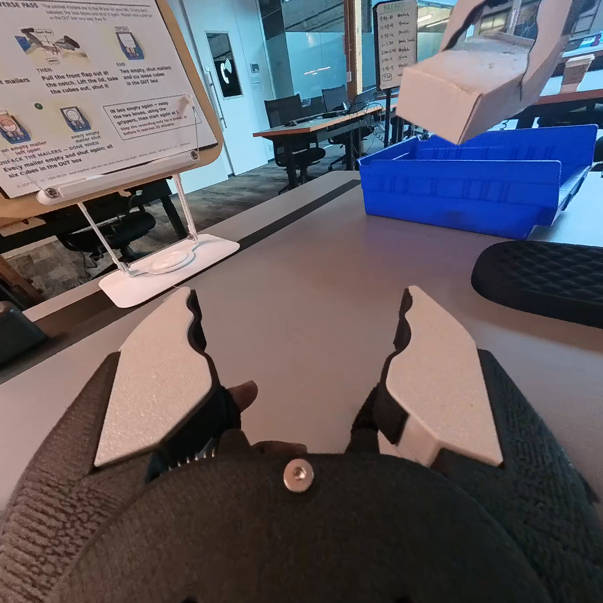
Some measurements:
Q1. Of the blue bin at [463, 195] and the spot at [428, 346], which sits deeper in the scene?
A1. The blue bin at [463, 195]

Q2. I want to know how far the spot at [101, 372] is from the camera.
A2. 76 millimetres

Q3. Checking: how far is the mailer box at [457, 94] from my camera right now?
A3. 280 millimetres

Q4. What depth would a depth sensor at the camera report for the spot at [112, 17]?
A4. 328 millimetres

